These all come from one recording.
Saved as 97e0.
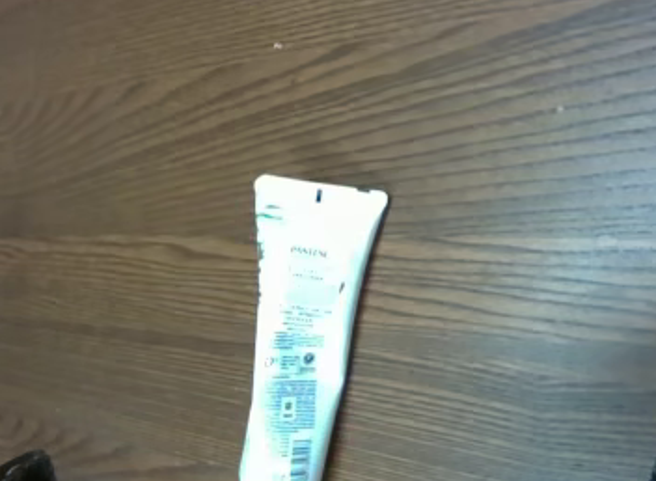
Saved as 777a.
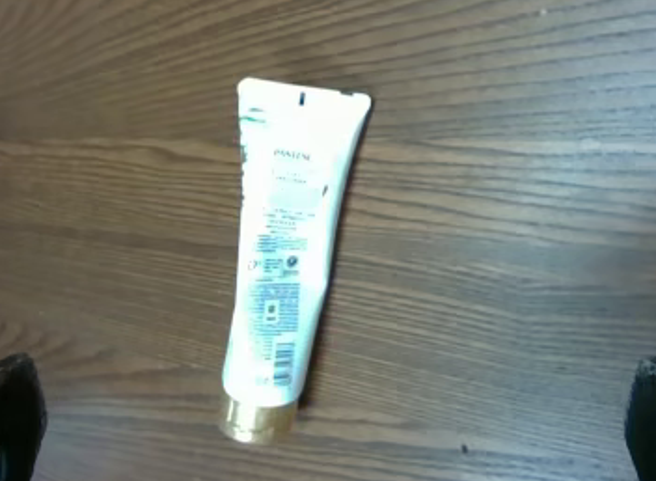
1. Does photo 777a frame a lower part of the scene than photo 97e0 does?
yes
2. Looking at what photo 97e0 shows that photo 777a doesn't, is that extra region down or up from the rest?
up
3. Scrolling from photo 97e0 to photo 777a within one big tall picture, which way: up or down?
down
